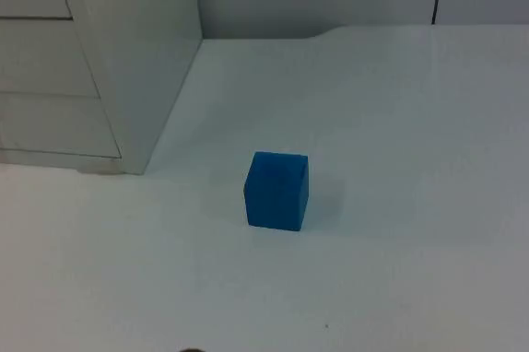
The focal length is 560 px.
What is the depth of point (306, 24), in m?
0.733
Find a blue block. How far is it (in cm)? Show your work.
Pixel: (276, 186)
Edge pixels: (273, 228), (279, 153)
Apparent size = sqrt((279 - 273)^2 + (228 - 153)^2) = 75 px
Actual size: about 6.8 cm
Distance from the camera = focal length * actual size / apparent size = 560 * 6.8 / 75 = 50.8 cm
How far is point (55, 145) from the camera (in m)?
0.580
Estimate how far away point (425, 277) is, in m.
0.471
